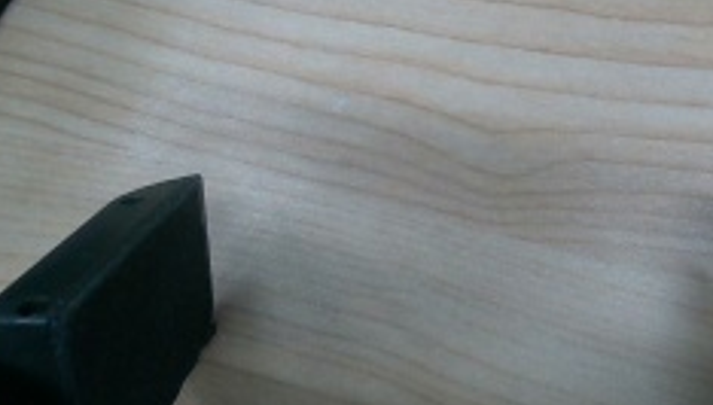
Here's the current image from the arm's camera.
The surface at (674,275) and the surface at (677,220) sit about 1.0 centimetres from each other.
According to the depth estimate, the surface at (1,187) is 11.7 centimetres from the camera.
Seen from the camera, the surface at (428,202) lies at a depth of 10.9 centimetres.
